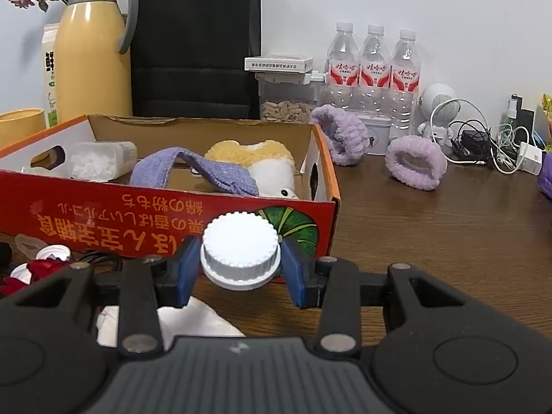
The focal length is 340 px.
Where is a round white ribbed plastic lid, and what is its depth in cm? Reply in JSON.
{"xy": [241, 249], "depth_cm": 13.7}
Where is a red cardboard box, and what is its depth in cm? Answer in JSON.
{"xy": [115, 216], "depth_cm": 23.2}
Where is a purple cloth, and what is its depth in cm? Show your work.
Location: (347, 134)
Opposite edges: (327, 104), (358, 160)
Span in pixels = sqrt((358 - 327)^2 + (160 - 104)^2) = 64 px
Actual span: about 9.2 cm
Depth = focal length * actual span / span in pixels = 340 * 9.2 / 64 = 48.9 cm
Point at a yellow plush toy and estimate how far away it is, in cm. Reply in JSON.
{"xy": [268, 161], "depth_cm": 33.3}
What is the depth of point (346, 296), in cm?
7.5
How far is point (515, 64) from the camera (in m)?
0.532
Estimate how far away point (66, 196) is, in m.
0.233
